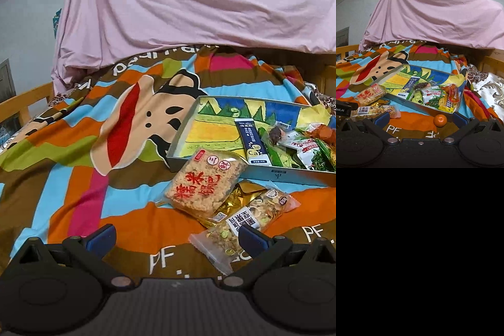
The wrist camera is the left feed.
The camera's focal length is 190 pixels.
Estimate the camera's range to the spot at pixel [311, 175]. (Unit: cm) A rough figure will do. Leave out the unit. 23
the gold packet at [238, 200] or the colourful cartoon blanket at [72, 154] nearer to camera gold packet
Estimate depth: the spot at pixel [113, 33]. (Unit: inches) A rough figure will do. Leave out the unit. 26
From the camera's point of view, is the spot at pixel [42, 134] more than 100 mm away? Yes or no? Yes
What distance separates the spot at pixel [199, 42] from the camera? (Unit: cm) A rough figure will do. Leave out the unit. 56
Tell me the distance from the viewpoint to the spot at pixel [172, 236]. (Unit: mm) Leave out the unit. 207
